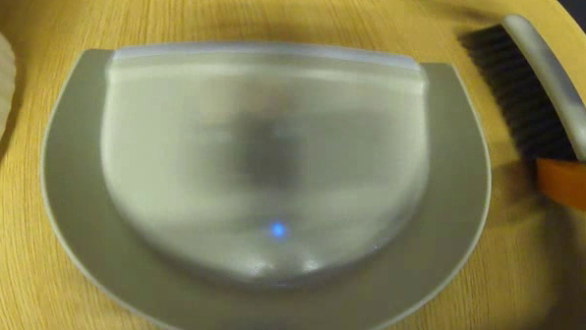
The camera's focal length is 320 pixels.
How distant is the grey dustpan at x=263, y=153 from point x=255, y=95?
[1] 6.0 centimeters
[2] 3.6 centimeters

2

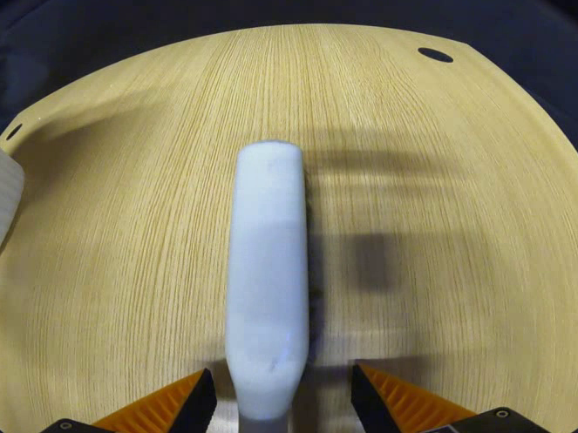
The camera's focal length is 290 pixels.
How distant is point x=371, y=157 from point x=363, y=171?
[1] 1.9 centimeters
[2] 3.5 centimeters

1

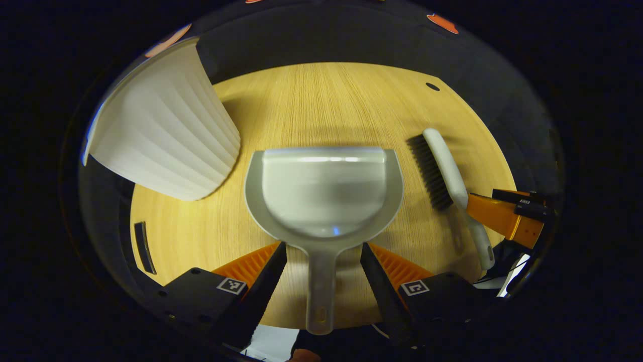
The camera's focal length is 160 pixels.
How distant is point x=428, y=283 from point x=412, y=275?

1.9 centimeters

